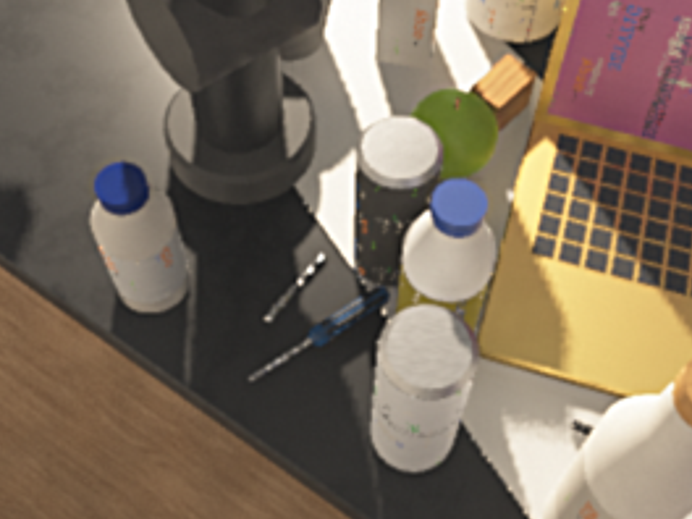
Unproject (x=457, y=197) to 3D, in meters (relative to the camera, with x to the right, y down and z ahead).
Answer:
(0.061, -0.034, 0.497)

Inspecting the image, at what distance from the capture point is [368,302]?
633 mm

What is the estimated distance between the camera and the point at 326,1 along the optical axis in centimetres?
69.8

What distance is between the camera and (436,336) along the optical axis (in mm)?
491

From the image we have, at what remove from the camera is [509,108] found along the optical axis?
2.303ft

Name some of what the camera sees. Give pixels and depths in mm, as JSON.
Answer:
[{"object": "bottle", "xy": [140, 239], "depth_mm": 568}, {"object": "can", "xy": [391, 192], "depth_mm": 543}]

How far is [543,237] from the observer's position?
0.658 metres

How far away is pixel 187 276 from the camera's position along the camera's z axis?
64.6 centimetres

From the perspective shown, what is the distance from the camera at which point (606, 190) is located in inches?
26.70

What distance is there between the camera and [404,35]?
2.360ft

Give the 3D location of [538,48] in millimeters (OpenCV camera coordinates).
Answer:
(165, -179, 765)
